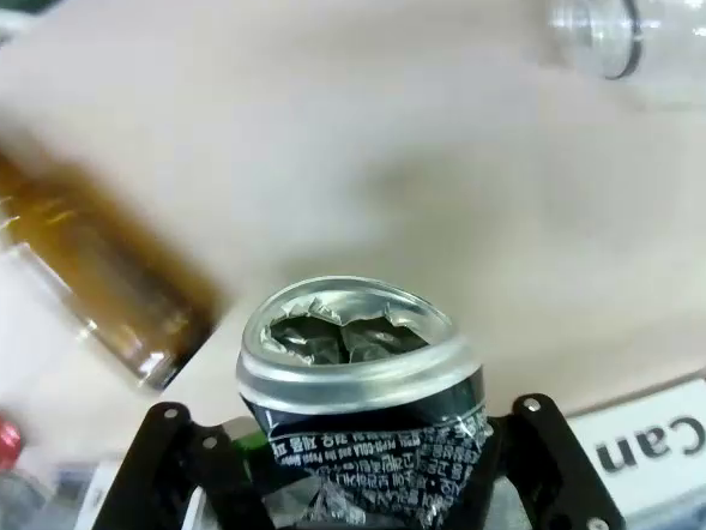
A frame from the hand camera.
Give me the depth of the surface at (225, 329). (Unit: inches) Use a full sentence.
The camera sees the surface at (225, 329) at a depth of 8.9 inches.
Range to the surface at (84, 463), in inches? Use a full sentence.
The depth of the surface at (84, 463) is 11.6 inches.
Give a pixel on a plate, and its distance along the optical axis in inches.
I can't see the plate here.
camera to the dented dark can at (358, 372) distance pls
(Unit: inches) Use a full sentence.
The dented dark can at (358, 372) sits 3.8 inches from the camera.
